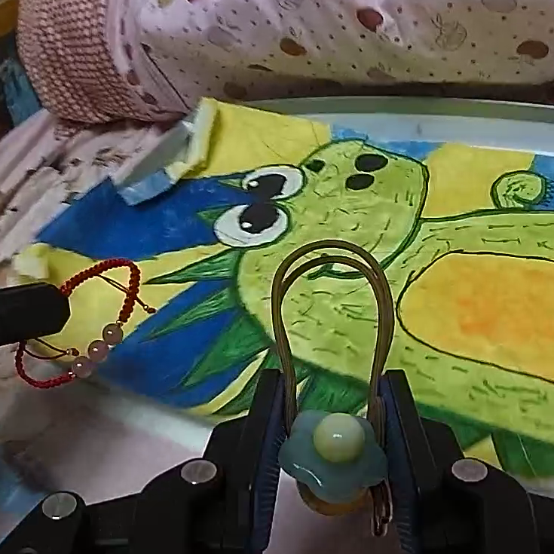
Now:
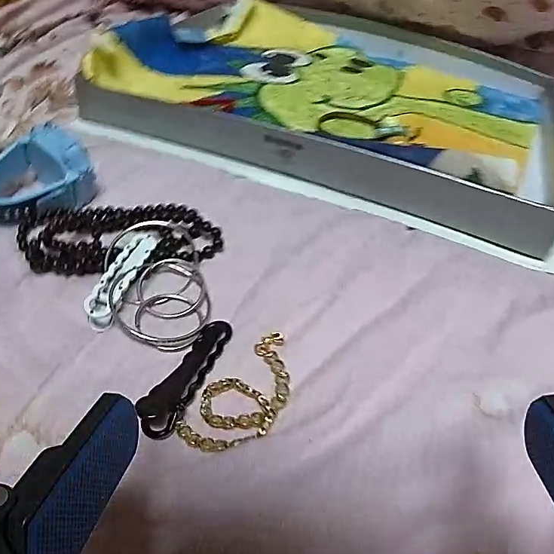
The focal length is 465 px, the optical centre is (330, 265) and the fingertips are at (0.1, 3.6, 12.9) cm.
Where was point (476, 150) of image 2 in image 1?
[552, 306]
